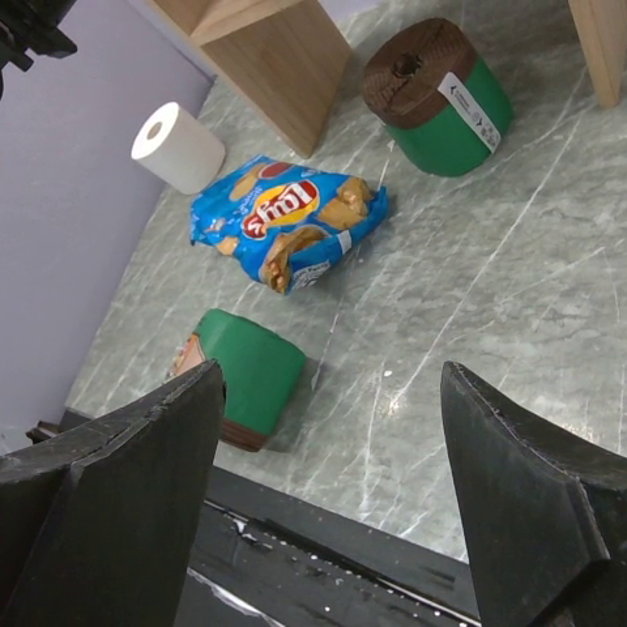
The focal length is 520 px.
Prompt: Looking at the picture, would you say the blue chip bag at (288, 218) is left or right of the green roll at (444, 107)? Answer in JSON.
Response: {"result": "left"}

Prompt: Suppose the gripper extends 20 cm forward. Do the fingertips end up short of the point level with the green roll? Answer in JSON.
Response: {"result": true}

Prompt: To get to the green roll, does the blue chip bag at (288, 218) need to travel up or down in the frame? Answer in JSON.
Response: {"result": "up"}

